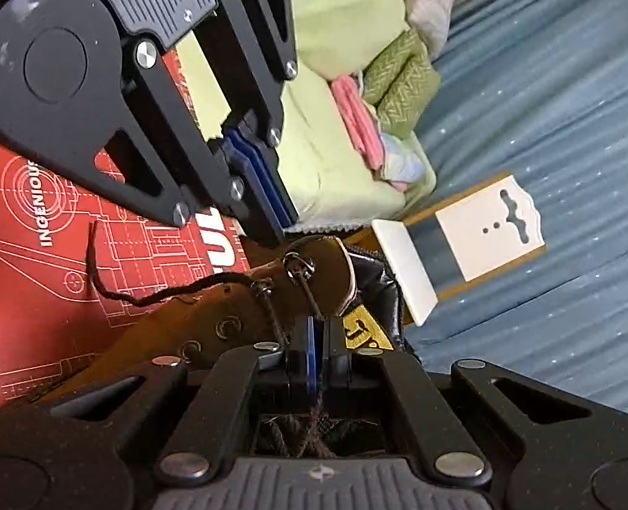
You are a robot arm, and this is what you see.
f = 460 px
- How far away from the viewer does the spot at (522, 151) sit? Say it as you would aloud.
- Two hundred eleven centimetres.
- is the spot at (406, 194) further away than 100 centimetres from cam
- Yes.
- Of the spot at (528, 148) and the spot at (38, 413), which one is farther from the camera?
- The spot at (528, 148).
